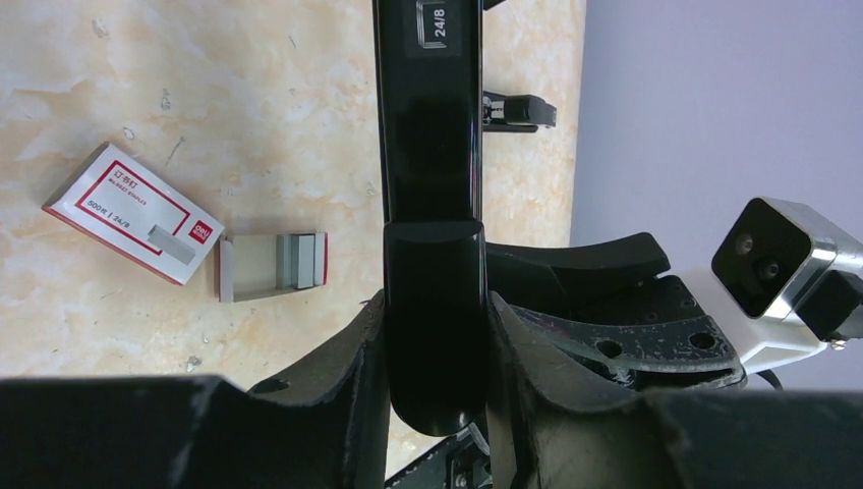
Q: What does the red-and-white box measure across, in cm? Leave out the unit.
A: 3.9
